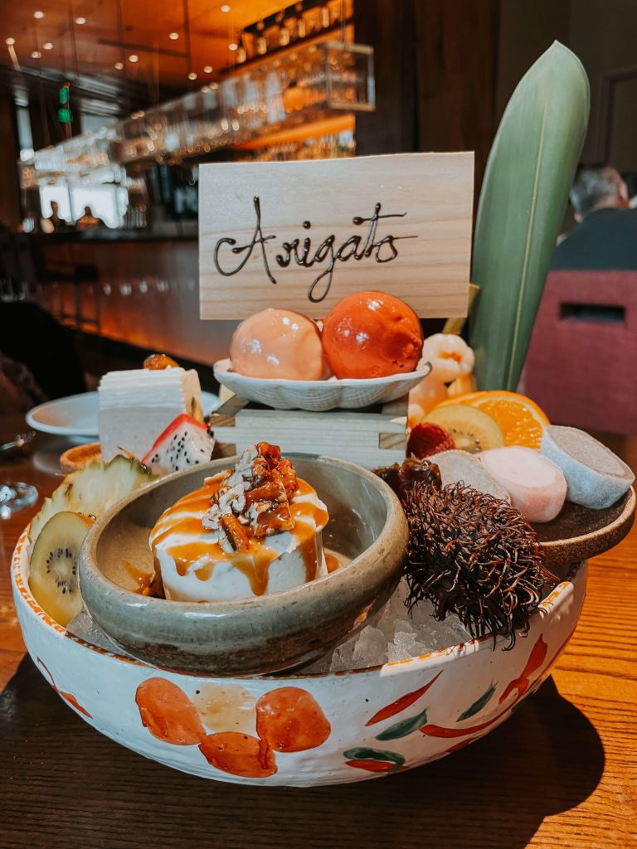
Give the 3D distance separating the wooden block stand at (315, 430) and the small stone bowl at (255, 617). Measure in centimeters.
24.3 cm

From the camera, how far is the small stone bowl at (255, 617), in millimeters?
395 mm

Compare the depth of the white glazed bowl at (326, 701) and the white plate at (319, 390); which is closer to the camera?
the white glazed bowl

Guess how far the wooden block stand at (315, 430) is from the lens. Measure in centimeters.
62.3 cm

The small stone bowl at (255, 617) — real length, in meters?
0.146 m

